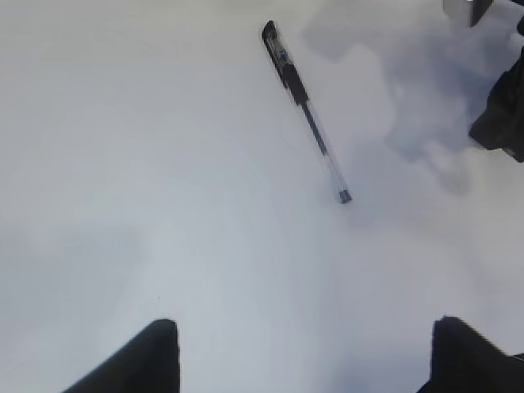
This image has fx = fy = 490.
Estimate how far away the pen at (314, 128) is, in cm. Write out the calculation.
Actual size ≈ 14.9 cm
Edge pixels: (265, 26), (349, 201)
Apparent size = √((349 - 265)² + (201 - 26)²) = 194 px
Distance from the camera = focal length × actual size / apparent size = 490 × 14.9 / 194 = 37.6 cm
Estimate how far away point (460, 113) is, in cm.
38.0
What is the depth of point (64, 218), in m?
0.35
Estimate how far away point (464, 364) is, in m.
0.10
